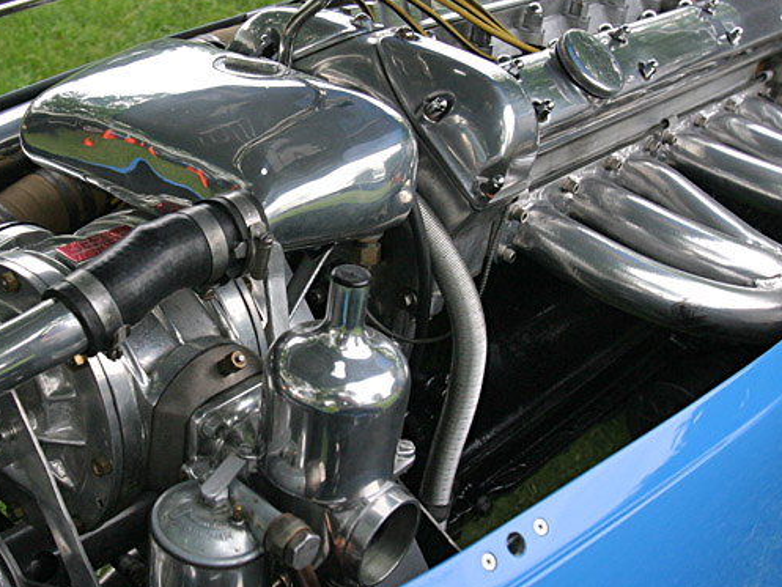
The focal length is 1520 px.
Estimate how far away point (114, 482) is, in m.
1.20
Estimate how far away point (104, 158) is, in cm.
126.2
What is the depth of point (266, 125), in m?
1.23
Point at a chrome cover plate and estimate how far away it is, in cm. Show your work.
Pixel: (228, 140)
Opposite edges: (32, 104), (411, 172)
Span in the image = √((411 - 32)² + (172 - 104)²) = 385 px
Physical span ≈ 31.7 cm
Distance = focal length · physical span / span in the image = 1520 · 31.7 / 385 = 125.2 cm
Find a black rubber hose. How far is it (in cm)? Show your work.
Pixel: (148, 269)
Opposite edges: (73, 313), (236, 221)
Span in the image = √((236 - 73)² + (313 - 221)²) = 187 px
Physical span ≈ 13.3 cm
Distance = focal length · physical span / span in the image = 1520 · 13.3 / 187 = 108.1 cm
